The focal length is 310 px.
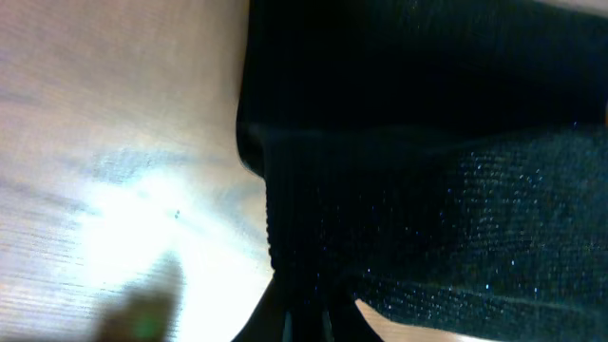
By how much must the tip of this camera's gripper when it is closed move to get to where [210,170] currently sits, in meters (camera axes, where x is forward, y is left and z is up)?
(0.182, 0.085, 0.035)

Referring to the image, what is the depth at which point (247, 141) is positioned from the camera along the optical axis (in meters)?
0.285

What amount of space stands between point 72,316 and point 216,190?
158 millimetres

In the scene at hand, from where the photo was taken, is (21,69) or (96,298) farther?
(96,298)

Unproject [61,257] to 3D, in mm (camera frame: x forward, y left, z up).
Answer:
(249, 200, -70)

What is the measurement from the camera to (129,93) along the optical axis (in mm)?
249

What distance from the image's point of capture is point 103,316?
0.266 meters

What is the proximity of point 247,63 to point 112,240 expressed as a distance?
7.57 inches

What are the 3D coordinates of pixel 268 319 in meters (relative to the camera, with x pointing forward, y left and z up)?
(0.064, 0.008, -0.031)

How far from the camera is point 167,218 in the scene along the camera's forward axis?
272 mm

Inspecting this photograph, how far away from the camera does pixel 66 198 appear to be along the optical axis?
244 mm

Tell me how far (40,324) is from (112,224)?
98mm

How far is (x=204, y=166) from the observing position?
0.904 ft

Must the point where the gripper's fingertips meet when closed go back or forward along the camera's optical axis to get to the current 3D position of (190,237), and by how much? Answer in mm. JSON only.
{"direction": "forward", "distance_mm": 185}

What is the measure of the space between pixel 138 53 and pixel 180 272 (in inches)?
7.54

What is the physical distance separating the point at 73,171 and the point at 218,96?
0.425 feet

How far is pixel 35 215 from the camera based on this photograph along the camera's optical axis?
23.9 cm

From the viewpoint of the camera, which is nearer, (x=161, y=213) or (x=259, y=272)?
(x=161, y=213)

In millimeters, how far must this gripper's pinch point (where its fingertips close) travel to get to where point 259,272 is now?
227

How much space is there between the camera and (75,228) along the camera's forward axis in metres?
0.249

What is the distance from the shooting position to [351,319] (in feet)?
0.211

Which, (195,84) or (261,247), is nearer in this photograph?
(195,84)

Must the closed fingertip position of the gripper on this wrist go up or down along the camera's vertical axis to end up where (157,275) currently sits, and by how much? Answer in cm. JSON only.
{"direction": "down", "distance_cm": 5.9}

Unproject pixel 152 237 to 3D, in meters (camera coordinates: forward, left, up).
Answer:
(0.270, 0.135, -0.058)

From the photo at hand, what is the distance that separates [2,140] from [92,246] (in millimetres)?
102
